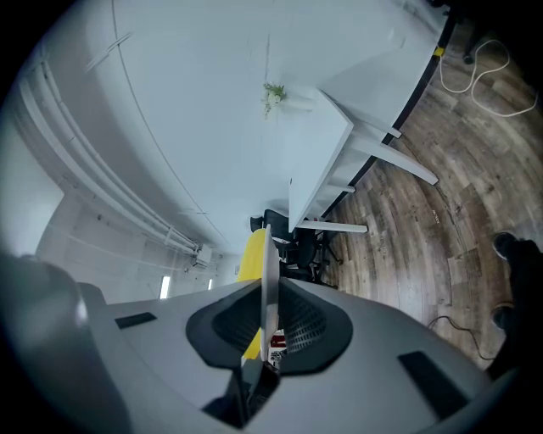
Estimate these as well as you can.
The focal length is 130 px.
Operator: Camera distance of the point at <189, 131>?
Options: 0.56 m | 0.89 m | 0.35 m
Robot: 0.89 m
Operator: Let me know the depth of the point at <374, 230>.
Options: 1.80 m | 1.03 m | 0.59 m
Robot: 1.03 m
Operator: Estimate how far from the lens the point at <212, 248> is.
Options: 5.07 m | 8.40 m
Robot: 5.07 m
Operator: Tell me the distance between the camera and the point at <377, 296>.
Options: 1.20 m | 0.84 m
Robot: 0.84 m
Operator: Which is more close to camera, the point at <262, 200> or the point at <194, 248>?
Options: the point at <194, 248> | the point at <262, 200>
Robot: the point at <262, 200>
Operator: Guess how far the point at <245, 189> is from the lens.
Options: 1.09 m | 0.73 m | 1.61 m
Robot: 1.61 m
